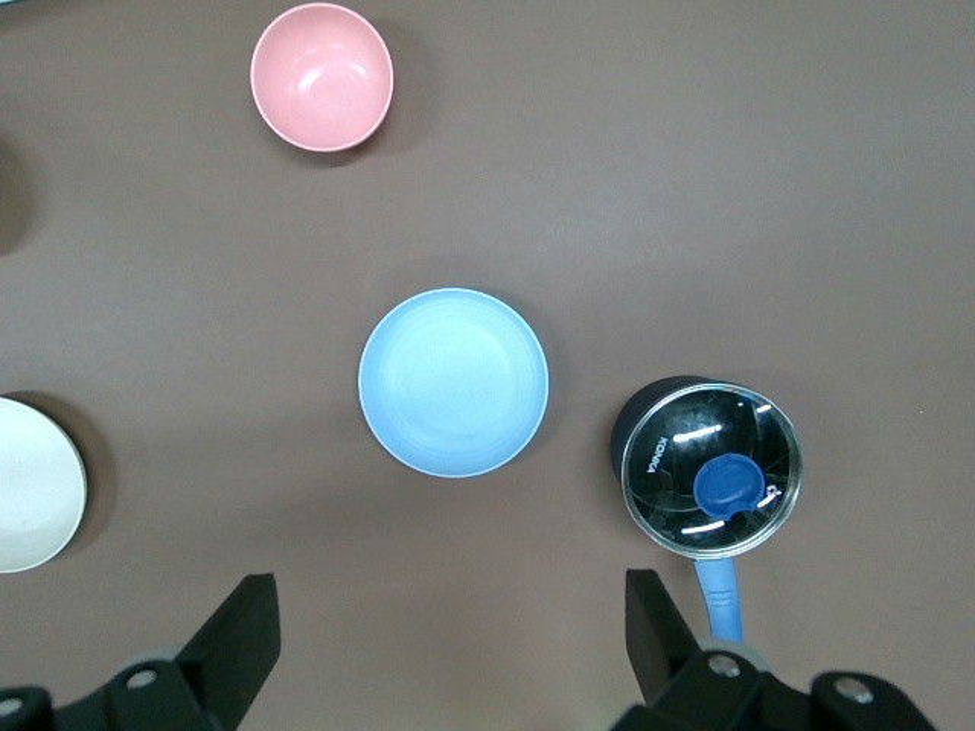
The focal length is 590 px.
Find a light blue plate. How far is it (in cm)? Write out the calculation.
Pixel: (451, 369)
Edges: (358, 383), (547, 383)
Size in pixels = 547 - 358 = 189 px
Actual size ≈ 19.9 cm
Depth = focal length × actual size / size in pixels = 590 × 19.9 / 189 = 62.1 cm
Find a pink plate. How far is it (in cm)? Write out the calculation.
Pixel: (320, 64)
Edges: (252, 77), (392, 77)
Size in pixels = 392 - 252 = 140 px
Actual size ≈ 13.5 cm
Depth = focal length × actual size / size in pixels = 590 × 13.5 / 140 = 56.9 cm
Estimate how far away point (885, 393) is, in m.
0.630
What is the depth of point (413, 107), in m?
0.607
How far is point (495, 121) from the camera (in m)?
0.606
